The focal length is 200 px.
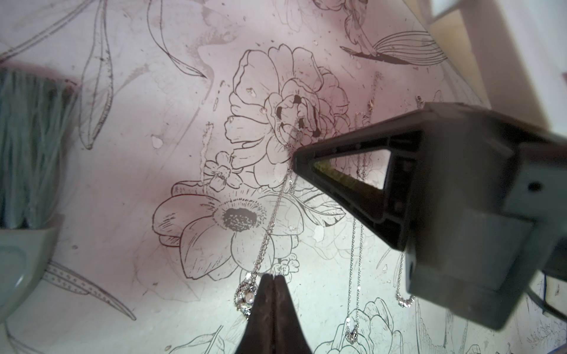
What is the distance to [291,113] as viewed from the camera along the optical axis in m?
0.15

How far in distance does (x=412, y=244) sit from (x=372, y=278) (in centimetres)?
11.2

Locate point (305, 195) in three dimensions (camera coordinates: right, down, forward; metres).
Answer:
(0.024, 0.016, 0.154)

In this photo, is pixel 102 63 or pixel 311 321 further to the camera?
pixel 311 321

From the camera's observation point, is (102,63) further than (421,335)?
No

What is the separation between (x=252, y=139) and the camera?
13.6 centimetres

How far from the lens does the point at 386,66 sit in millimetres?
196

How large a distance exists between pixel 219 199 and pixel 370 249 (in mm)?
145

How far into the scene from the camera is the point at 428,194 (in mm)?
88

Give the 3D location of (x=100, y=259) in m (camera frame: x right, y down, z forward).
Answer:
(-0.088, 0.041, 0.101)

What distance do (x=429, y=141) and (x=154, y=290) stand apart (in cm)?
15.4

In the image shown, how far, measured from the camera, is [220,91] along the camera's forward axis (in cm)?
12.8

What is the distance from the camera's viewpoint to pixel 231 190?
0.13 meters

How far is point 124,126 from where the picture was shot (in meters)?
0.11

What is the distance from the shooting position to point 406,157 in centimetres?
9.2

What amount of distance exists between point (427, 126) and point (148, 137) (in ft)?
0.45

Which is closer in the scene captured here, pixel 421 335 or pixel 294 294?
pixel 294 294
